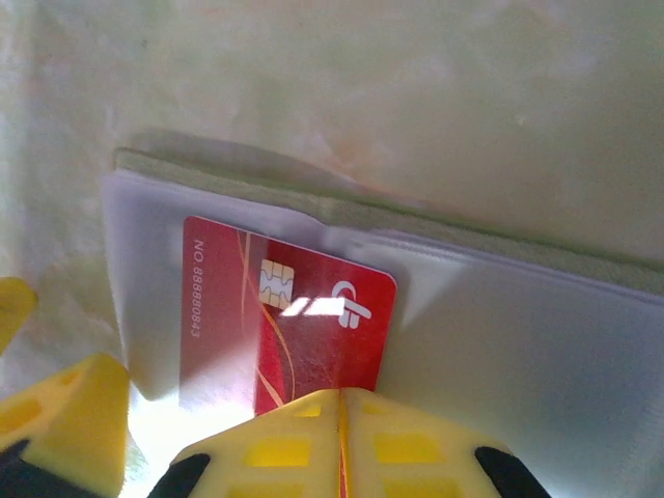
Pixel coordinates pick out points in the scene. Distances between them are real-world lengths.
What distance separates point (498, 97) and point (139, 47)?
10.2cm

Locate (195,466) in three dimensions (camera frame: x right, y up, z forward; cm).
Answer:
(-2.1, -3.3, 6.1)

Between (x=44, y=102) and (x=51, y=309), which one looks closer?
(x=44, y=102)

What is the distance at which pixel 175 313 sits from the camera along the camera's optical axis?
121 mm

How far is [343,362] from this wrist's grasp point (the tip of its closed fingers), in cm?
1.0

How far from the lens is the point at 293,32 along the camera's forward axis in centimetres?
9.0

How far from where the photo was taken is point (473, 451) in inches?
2.47

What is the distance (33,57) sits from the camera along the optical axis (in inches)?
5.72

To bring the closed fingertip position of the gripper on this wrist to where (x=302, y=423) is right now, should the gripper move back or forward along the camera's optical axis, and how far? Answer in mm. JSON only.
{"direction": "back", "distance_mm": 19}

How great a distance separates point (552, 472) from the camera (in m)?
0.080

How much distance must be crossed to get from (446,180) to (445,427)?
0.152 ft

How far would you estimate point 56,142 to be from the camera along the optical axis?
0.150m

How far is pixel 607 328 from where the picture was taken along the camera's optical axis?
2.80 inches

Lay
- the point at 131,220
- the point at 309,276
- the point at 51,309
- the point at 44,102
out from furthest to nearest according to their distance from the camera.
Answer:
the point at 51,309 → the point at 44,102 → the point at 131,220 → the point at 309,276

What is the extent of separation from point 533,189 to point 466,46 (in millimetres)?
29

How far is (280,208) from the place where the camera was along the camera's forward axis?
0.094m

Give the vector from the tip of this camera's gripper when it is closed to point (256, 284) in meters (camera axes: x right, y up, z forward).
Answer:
(-0.021, 0.028, 0.009)

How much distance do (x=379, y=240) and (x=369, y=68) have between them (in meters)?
0.035

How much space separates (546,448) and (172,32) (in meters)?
0.134

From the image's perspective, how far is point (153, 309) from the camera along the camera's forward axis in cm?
12.7

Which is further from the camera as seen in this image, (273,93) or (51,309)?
(51,309)

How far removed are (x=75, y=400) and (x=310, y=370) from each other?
67mm

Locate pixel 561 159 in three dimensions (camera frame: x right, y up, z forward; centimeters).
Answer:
(3.9, 1.6, 6.9)

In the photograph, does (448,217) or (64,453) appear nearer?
(448,217)

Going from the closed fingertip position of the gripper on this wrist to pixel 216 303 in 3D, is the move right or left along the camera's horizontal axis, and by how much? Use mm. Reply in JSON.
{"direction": "left", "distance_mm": 34}

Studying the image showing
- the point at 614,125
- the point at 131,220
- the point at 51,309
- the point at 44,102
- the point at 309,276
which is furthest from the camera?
the point at 51,309

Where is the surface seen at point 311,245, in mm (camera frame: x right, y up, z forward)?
(-5, 1, 91)
